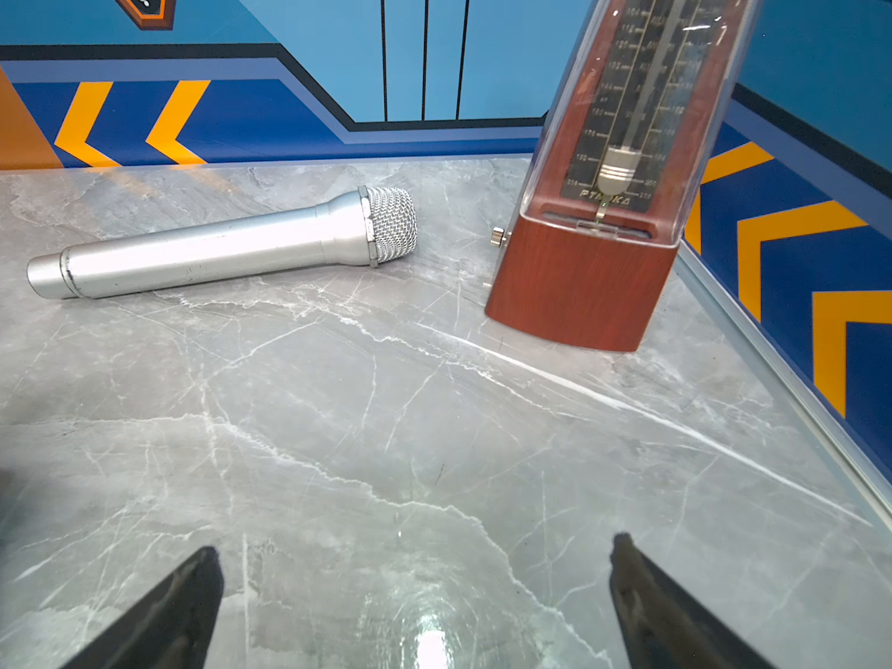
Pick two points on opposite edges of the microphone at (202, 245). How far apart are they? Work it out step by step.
True size ≈ 23.2 cm
Endpoints: (28, 265), (415, 221)
Size in pixels = sqrt((415 - 28)^2 + (265 - 221)^2) = 389 px
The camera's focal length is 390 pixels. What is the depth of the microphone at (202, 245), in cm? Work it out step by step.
Distance = focal length * true size / size in pixels = 390 * 23.2 / 389 = 23.3 cm
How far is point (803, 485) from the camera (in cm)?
18.9
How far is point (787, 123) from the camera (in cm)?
29.0
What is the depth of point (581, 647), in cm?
14.9
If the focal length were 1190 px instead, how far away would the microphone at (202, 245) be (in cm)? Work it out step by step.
Distance = focal length * true size / size in pixels = 1190 * 23.2 / 389 = 71.0 cm
